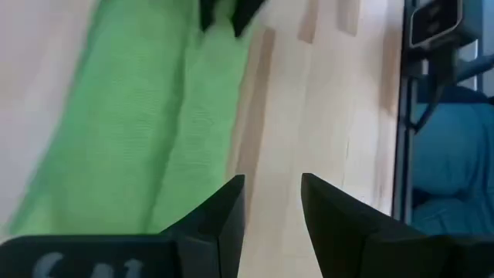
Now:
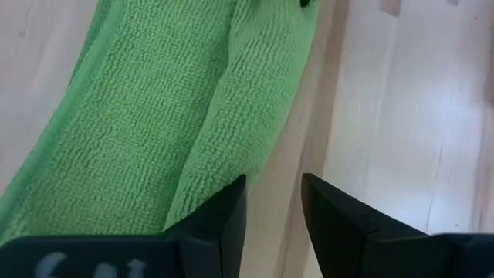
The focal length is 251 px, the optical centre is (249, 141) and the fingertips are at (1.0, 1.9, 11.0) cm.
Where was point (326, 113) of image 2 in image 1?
[259, 122]
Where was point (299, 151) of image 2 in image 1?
[237, 152]
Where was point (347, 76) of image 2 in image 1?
[274, 91]
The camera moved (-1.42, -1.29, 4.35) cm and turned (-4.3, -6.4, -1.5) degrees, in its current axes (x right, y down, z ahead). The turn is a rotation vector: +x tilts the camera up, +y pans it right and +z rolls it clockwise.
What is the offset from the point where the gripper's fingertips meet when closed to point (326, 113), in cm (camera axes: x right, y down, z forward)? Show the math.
Match in image 1: (259, 122)
Lens distortion: small
With the camera's turn undone = (259, 122) rotated by (4.3, 6.4, 1.5) degrees = (288, 103)
Parallax in x = 288 - 326 = -38 px
Pixels from centre = 288 - 249 = 39 px
Depth = (focal length * move right - pixels from centre * move ahead) / parallax = (251 * (-1.42) - 39 * 4.35) / (-38) = (-356.42 - 169.65) / (-38) = -526.07 / (-38) = 13.8 cm
Right of the camera = (x - centre x) * depth / focal length = (326 - 249) * 13.8 / 251 = 4.2 cm
Down from the camera = (y - centre y) * depth / focal length = (113 - 141) * 13.8 / 251 = -1.5 cm
Offset = (right, down, depth) - fingertips = (4.2, -1.5, 13.8) - (1.0, 1.9, 11.0) = (3.2, -3.4, 2.8) cm
If I closed now, would that point be between the fingertips? no
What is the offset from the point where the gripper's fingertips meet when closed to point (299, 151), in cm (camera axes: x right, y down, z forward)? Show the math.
Match in image 1: (237, 152)
Lens distortion: small
With the camera's turn undone = (237, 152) rotated by (4.3, 6.4, 1.5) degrees = (265, 133)
Parallax in x = 265 - 299 = -34 px
Pixels from centre = 265 - 249 = 16 px
Depth = (focal length * move right - pixels from centre * move ahead) / parallax = (251 * (-1.42) - 16 * 4.35) / (-34) = (-356.42 - 69.6) / (-34) = -426.02 / (-34) = 12.5 cm
Right of the camera = (x - centre x) * depth / focal length = (299 - 249) * 12.5 / 251 = 2.5 cm
Down from the camera = (y - centre y) * depth / focal length = (151 - 141) * 12.5 / 251 = 0.5 cm
Offset = (right, down, depth) - fingertips = (2.5, 0.5, 12.5) - (1.0, 1.9, 11.0) = (1.5, -1.4, 1.5) cm
If I closed now, would that point be between the fingertips? no
